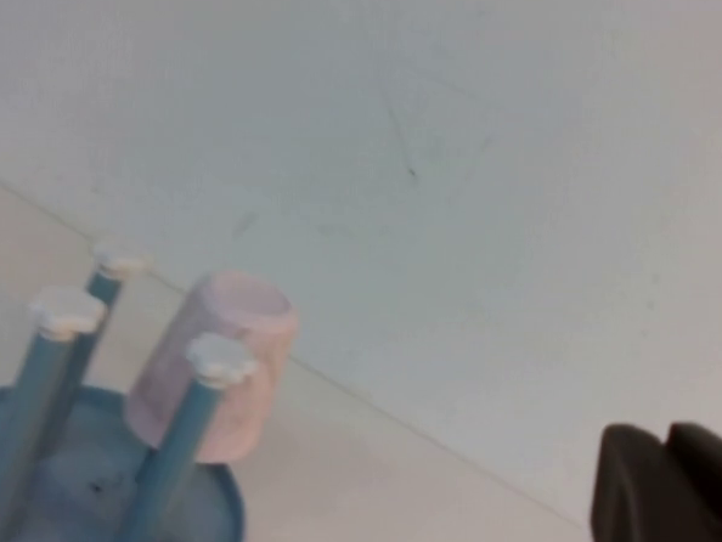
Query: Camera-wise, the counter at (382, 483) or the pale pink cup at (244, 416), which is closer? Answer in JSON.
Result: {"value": "pale pink cup"}
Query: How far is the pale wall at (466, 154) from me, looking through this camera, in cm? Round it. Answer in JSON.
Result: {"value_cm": 56}
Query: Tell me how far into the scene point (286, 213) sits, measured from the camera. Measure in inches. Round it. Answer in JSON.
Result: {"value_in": 25}
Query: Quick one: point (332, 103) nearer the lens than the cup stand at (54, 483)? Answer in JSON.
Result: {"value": false}
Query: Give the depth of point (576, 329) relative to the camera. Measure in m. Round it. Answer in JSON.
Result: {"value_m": 0.57}
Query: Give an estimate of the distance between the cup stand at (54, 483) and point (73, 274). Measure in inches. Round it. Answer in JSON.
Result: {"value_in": 10}
